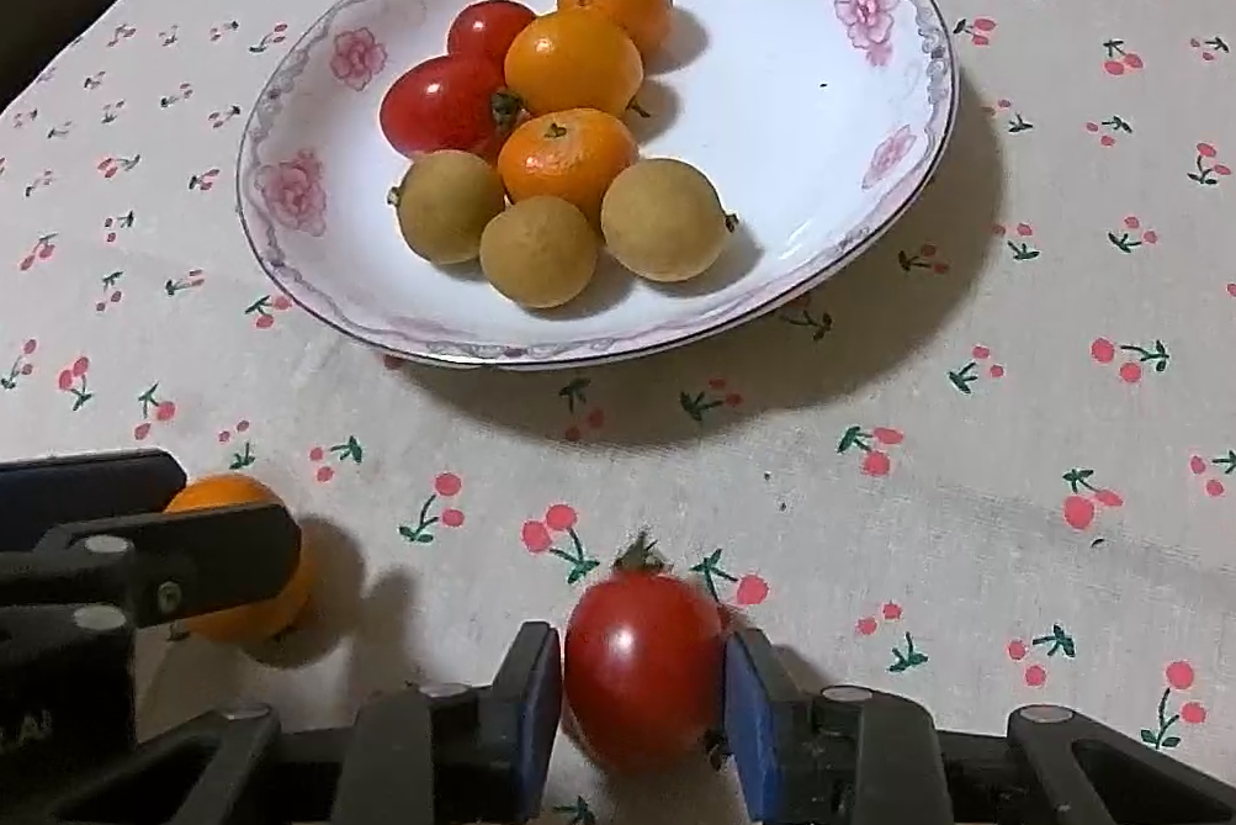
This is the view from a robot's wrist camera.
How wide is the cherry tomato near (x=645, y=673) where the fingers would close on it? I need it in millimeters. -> 30 mm.
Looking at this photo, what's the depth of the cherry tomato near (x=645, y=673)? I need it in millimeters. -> 136 mm.
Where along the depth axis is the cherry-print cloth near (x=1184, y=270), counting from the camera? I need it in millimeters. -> 201 mm.
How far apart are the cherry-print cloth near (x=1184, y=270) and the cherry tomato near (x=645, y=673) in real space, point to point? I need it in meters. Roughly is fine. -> 0.17 m.
